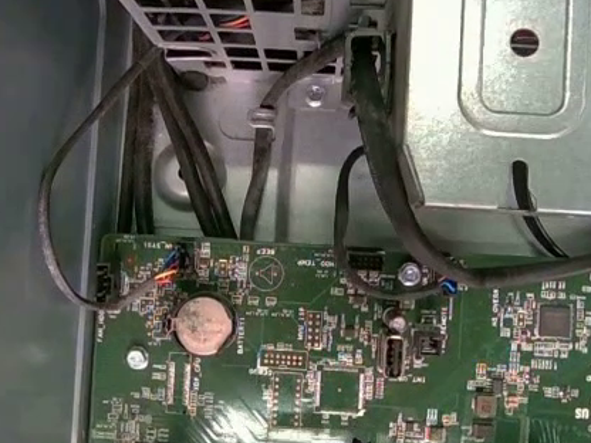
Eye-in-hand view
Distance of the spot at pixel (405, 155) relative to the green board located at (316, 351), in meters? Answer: 0.100 meters
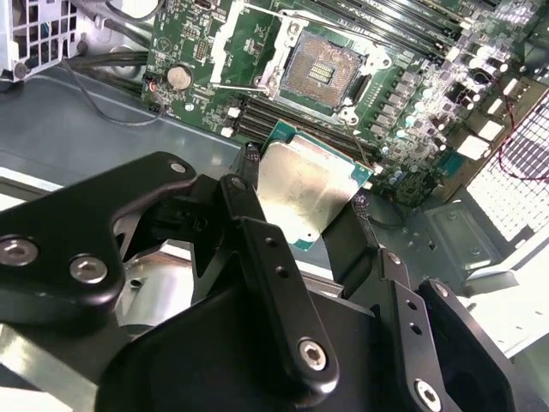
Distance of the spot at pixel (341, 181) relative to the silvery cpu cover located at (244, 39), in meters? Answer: 0.192 meters
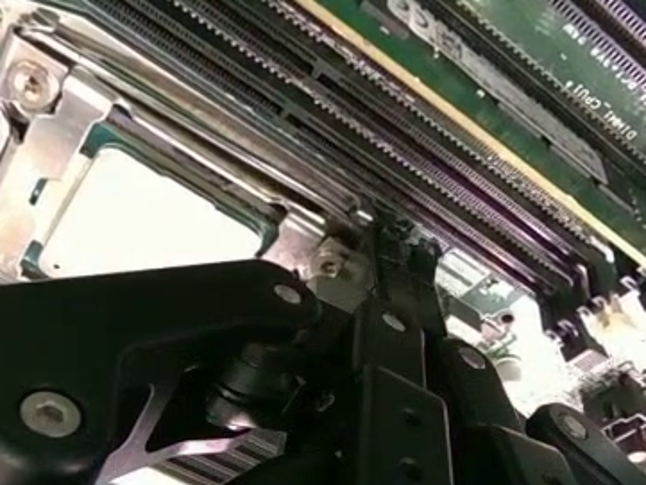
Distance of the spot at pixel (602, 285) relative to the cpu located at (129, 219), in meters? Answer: 0.100 meters
